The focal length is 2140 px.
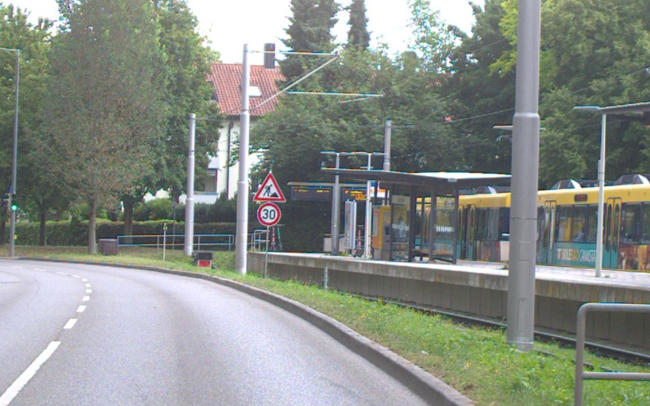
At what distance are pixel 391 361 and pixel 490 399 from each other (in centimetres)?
572

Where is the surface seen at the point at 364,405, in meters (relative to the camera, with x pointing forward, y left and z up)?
(17.40, -0.32, -1.63)

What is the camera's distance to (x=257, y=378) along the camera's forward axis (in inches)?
786

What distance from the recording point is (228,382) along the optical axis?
1963 centimetres

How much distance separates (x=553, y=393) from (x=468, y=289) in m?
39.9

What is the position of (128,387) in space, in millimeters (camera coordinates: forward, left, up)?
(18823, 1731, -1612)

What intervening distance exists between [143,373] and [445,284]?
39.5 meters

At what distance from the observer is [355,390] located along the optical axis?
1882 centimetres

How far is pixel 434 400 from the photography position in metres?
17.6

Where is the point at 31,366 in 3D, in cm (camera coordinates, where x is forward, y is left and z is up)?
(2132, 293, -163)

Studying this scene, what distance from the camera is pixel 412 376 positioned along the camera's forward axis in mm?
19437

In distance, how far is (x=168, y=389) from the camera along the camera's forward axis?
18.8m

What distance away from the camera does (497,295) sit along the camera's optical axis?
52.9m

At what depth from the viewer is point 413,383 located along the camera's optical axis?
19193 millimetres

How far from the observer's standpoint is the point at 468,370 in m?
18.7
